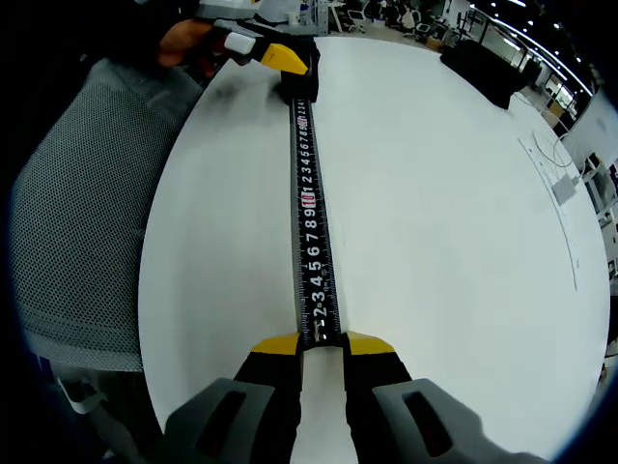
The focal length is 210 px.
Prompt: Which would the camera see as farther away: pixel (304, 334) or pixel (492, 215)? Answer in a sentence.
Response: Pixel (492, 215) is further away.

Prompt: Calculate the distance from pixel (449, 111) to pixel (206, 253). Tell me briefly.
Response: ~36 cm

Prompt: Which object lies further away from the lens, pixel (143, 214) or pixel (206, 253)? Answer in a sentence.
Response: Pixel (143, 214), it's more distant.

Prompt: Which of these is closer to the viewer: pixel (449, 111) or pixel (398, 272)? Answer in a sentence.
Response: Pixel (398, 272) is the nearer one.

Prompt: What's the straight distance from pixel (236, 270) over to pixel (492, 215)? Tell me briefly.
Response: Roughly 25 cm in a straight line.

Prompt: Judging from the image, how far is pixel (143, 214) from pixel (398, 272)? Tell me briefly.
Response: roughly 28 cm

